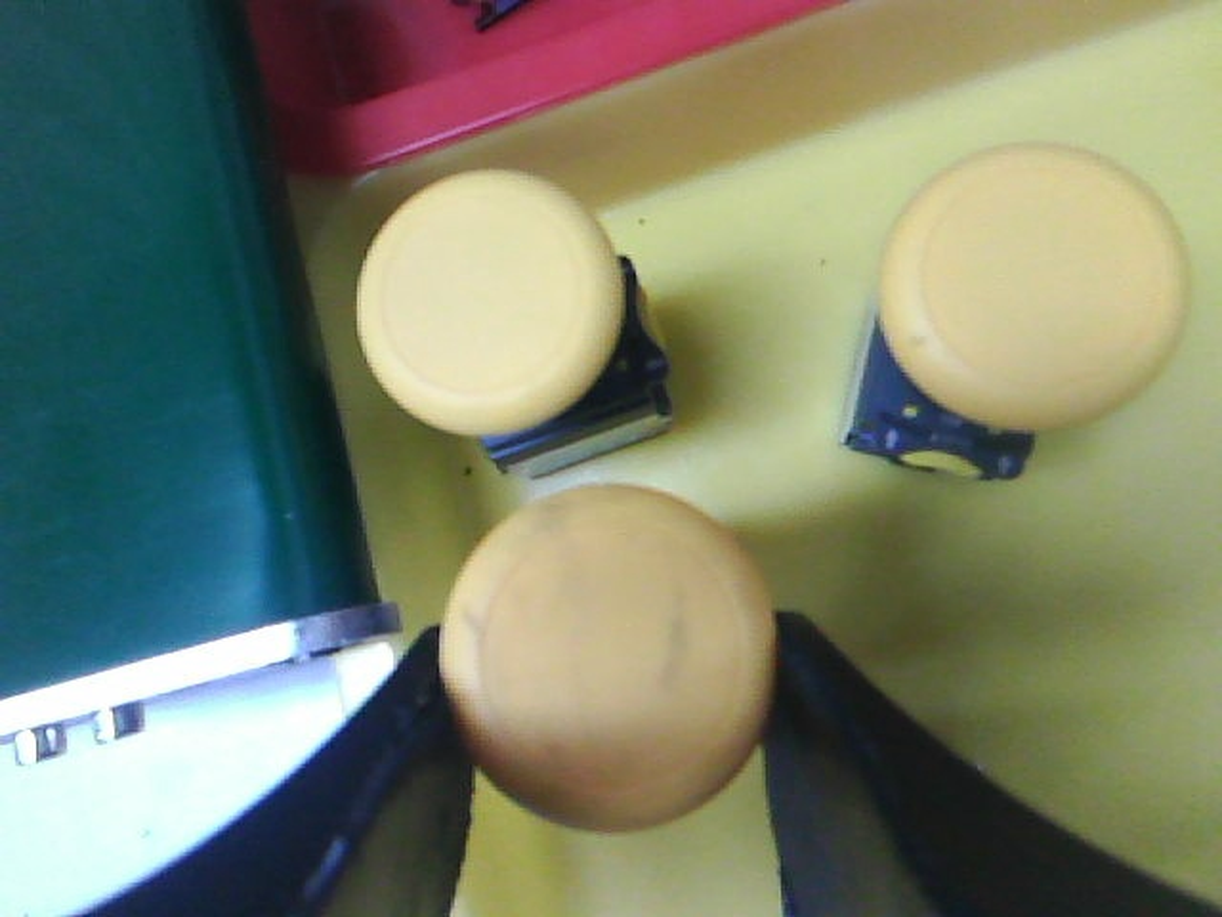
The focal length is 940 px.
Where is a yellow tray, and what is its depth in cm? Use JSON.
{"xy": [1037, 612], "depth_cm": 18.7}
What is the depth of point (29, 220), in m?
0.152
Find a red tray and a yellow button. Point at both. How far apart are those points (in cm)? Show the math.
Red tray: pixel (413, 52), depth ≈ 22.3 cm
Yellow button: pixel (608, 640), depth ≈ 9.7 cm
Difference in the image plane ≈ 12.0 cm
Depth difference = 22.3 − 9.7 = 12.6 cm
Distance = √(difference in the image plane² + depth difference²) = √(12.0² + 12.6²) = 17.4 cm
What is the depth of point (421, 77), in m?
0.221
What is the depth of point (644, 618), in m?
0.098
